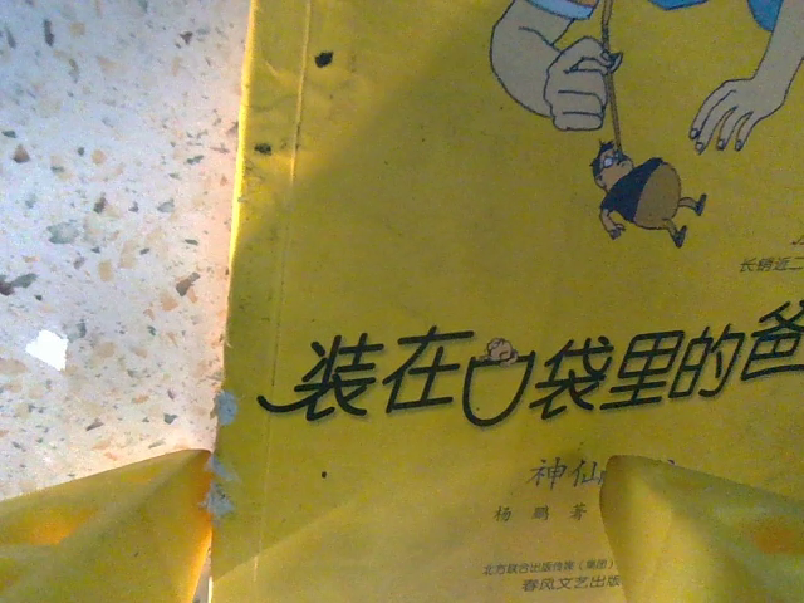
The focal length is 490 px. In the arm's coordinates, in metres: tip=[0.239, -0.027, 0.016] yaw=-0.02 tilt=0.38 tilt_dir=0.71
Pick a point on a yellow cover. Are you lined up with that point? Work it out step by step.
Yellow cover: at (470, 317)
Where the gripper would land: (408, 480)
Gap right in the image ≈ 0.008 m
Gap up in the image ≈ 0.033 m
Image right, in the arm's axes = (cos(yaw), sin(yaw)) = (cos(-0.02), sin(-0.02)) = (1.000, -0.020)
Image up, in the arm's axes = (-sin(yaw), cos(yaw)) = (0.020, 1.000)
Move = gap right * image right + gap up * image up = 0.008 * (1.000, -0.020) + 0.033 * (0.020, 1.000) = (0.009, 0.033) m
New position = tip + move = (0.239, -0.027) + (0.009, 0.033) = (0.248, 0.006) m
Length of the move = sqrt(0.009^2 + 0.033^2) = 0.034 m
Lined up (within 0.02 m)? 0.034 >= 0.02, so no
